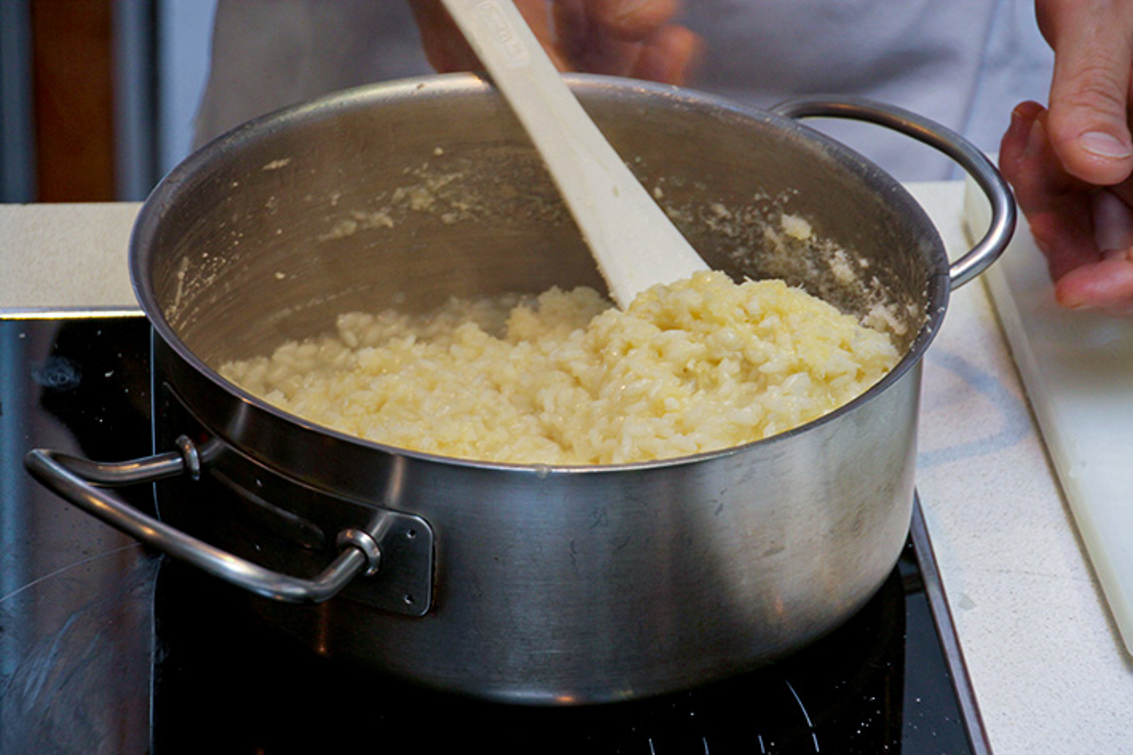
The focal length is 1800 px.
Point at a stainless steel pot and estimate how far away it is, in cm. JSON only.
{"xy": [506, 522], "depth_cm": 44.7}
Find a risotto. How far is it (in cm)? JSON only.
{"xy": [580, 372], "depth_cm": 57.1}
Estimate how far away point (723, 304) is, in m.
0.56
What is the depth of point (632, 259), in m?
0.60
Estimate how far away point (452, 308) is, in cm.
68.1
